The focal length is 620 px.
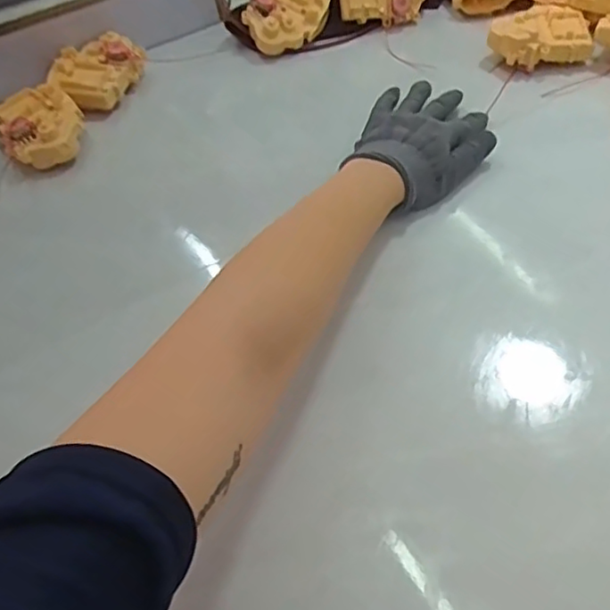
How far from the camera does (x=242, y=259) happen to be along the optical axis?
35.8 centimetres

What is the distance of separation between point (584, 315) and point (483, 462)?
143 mm

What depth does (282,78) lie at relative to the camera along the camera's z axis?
678 millimetres

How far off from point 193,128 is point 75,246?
16.3 centimetres

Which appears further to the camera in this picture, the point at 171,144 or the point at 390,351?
the point at 171,144

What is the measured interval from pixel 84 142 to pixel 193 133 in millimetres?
98

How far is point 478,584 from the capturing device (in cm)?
32.4

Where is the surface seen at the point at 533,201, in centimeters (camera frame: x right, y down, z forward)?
(19.4, -8.7, 50.9)

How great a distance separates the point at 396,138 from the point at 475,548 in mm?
324

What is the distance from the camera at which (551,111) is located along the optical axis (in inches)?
22.66

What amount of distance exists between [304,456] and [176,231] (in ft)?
0.87

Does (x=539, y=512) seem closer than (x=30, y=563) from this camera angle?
No

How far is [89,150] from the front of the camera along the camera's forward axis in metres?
0.61

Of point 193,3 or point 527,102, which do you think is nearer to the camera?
point 527,102

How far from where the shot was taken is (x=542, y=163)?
1.752ft

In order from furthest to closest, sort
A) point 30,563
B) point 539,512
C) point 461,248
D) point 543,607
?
1. point 461,248
2. point 539,512
3. point 543,607
4. point 30,563

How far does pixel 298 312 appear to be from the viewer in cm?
34.9

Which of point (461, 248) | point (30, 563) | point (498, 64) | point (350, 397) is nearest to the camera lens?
point (30, 563)

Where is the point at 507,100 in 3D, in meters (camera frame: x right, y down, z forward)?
(0.197, -0.195, 0.591)

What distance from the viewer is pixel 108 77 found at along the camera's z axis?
660 millimetres

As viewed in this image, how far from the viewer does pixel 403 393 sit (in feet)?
1.33

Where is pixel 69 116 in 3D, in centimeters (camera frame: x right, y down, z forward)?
(-21.2, -17.1, 62.3)
